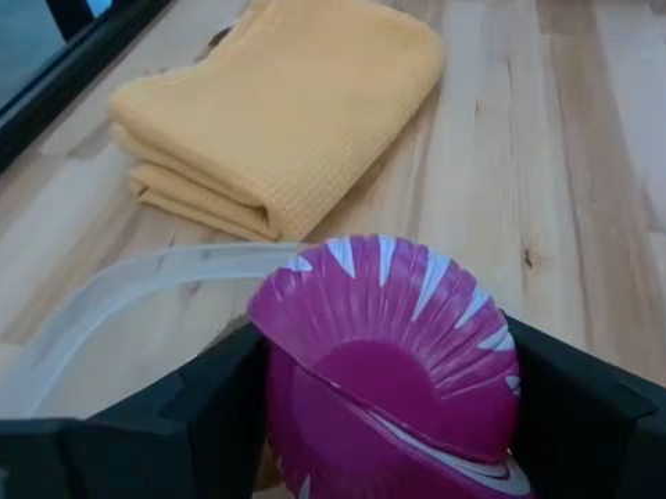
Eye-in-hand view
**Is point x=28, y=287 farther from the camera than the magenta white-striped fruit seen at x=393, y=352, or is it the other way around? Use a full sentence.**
Given point x=28, y=287 and the magenta white-striped fruit seen at x=393, y=352, the farther one from the lens is point x=28, y=287.

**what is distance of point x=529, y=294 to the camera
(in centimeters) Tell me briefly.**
Along the camera's viewing axis, point x=529, y=294 is 20.0 centimeters out.

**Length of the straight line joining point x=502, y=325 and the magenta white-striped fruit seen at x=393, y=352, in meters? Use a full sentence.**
Between point x=502, y=325 and the magenta white-striped fruit seen at x=393, y=352, the distance is 0.019 meters.

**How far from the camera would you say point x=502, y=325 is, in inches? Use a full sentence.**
From where the picture was taken, point x=502, y=325 is about 2.8 inches away.

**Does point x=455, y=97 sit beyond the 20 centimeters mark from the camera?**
yes

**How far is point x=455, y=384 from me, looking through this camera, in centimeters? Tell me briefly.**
Measured from the camera, point x=455, y=384 is 6.6 centimeters away.

